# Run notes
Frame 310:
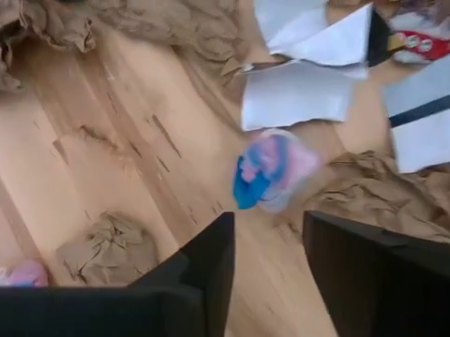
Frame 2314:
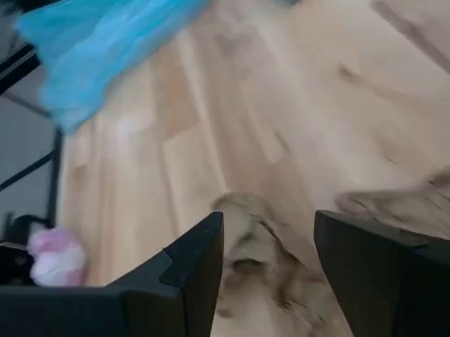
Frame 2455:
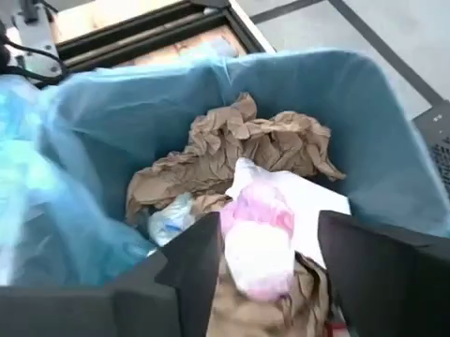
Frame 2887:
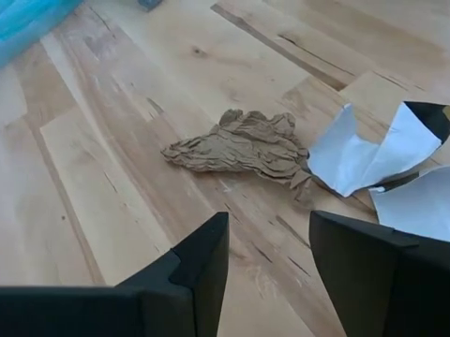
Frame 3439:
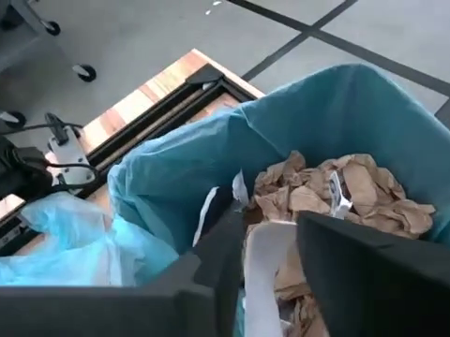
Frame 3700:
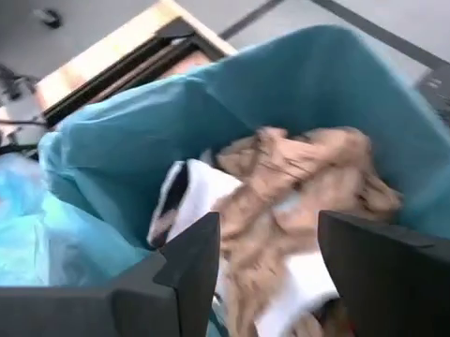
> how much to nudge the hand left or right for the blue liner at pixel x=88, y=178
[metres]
0.103 meters left
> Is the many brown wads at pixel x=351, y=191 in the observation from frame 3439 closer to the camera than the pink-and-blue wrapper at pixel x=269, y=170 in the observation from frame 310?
no
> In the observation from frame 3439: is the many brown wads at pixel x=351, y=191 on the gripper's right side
yes
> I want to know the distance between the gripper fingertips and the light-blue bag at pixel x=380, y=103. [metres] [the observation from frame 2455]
0.106 meters
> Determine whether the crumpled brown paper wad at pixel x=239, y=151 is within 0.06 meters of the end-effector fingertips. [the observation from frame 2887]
no
